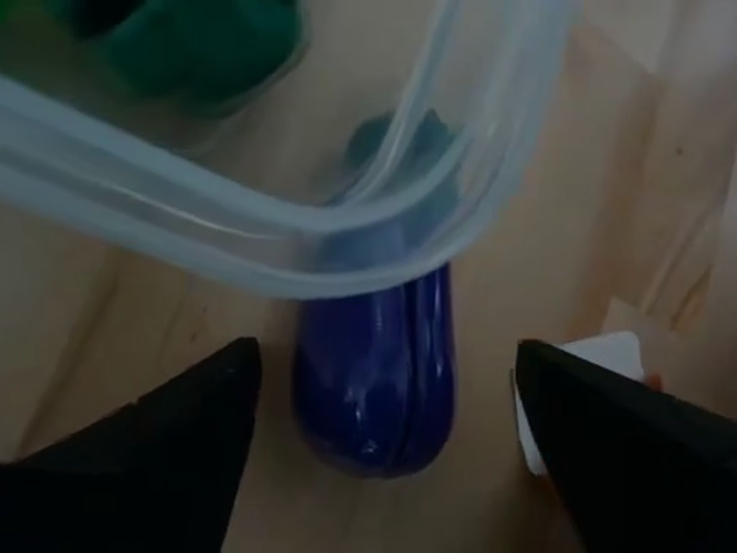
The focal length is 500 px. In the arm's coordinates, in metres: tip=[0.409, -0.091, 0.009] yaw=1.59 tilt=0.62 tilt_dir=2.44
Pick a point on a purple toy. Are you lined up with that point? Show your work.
Purple toy: at (378, 383)
Where the gripper would land if it went straight down: (390, 367)
Error right in the image ≈ -0.010 m
Error up in the image ≈ -0.002 m
Image right, in the arm's axes = (cos(yaw), sin(yaw)) = (cos(1.59), sin(1.59)) = (-0.019, 1.000)
Image up, in the arm's axes = (-sin(yaw), cos(yaw)) = (-1.000, -0.019)
Move = error right × image right + error up × image up = -0.010 × (-0.019, 1.000) + (-0.002) × (-1.000, -0.019) = (0.002, -0.010) m
Goal = tip + move = (0.409, -0.091) + (0.002, -0.010) = (0.411, -0.101) m
Length of the move = √(0.002² + (-0.010)²) = 0.010 m
Lined up (within 0.02 m)? 0.010 < 0.02, so yes
